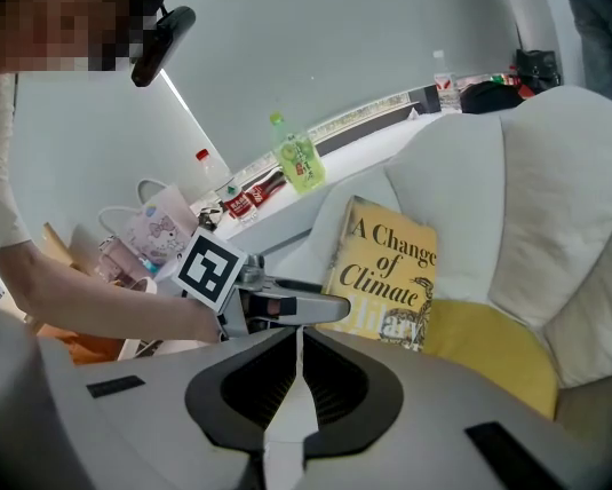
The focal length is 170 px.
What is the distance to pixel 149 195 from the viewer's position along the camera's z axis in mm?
602

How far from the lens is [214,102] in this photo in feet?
1.28

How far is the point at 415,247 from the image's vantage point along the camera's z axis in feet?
0.81

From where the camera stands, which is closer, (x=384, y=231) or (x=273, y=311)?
(x=273, y=311)

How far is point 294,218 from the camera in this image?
0.46 metres

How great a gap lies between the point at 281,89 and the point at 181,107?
1.302 ft

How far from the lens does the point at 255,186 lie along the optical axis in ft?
1.74

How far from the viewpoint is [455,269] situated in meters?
0.25

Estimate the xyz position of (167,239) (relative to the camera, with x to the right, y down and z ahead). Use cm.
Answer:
(-53.3, -1.6, 56.3)

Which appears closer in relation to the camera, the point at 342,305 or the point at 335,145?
the point at 342,305

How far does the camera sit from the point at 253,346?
74 millimetres

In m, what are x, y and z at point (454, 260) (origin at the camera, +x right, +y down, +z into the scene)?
(0.257, 0.029, 0.247)

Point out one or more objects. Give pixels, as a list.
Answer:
- white walls [341,39]

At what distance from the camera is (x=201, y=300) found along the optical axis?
0.480 ft

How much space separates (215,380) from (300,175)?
421mm

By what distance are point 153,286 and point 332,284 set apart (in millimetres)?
530

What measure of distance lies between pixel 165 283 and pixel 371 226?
72.6cm

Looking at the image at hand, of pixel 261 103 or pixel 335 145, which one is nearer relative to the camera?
pixel 261 103
